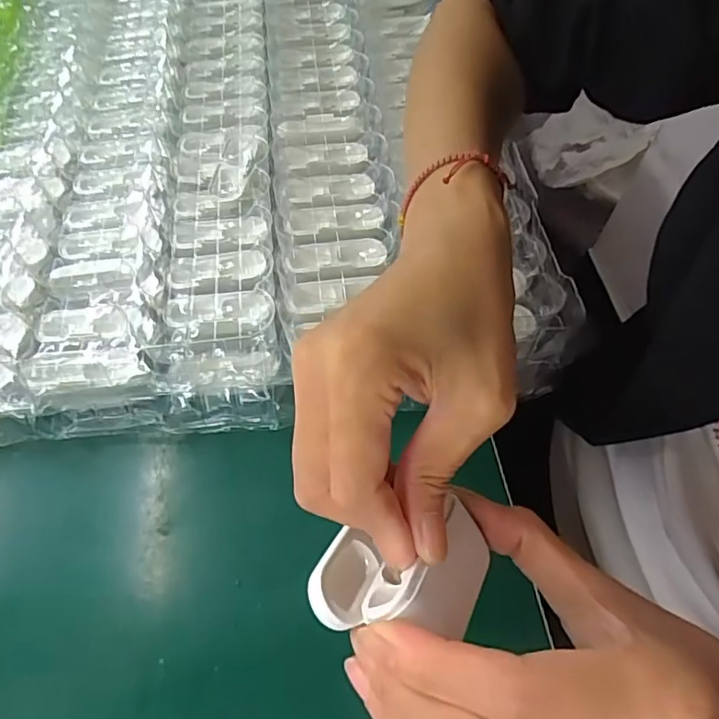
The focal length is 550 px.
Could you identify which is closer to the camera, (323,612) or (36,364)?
(323,612)

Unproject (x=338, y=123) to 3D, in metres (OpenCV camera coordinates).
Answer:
(-0.016, -0.171, 0.387)

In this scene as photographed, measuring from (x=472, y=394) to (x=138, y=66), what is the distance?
417mm

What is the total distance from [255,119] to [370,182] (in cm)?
11.4

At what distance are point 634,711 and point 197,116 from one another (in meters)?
0.426

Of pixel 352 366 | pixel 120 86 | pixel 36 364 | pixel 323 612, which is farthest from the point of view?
pixel 120 86

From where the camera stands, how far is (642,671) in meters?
0.157

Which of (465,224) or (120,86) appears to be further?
(120,86)

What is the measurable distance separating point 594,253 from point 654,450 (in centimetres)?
94.5

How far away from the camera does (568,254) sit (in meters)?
1.194

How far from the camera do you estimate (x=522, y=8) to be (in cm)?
27.9

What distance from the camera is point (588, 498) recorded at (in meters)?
0.408

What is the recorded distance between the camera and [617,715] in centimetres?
15.3

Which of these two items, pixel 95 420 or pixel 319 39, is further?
pixel 319 39

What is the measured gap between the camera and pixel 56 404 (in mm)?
294

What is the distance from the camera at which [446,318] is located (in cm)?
17.9

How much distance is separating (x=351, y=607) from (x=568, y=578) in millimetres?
78

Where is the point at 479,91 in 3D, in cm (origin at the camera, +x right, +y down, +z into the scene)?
(6.2, -14.1, 28.5)

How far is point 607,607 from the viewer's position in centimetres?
19.2

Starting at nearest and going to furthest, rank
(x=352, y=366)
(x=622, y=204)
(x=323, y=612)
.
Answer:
(x=352, y=366), (x=323, y=612), (x=622, y=204)

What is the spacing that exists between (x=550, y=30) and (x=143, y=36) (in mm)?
354

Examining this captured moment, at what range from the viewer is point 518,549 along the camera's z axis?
0.706 ft

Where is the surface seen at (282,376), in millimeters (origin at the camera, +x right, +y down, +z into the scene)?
(-45, 10, 312)
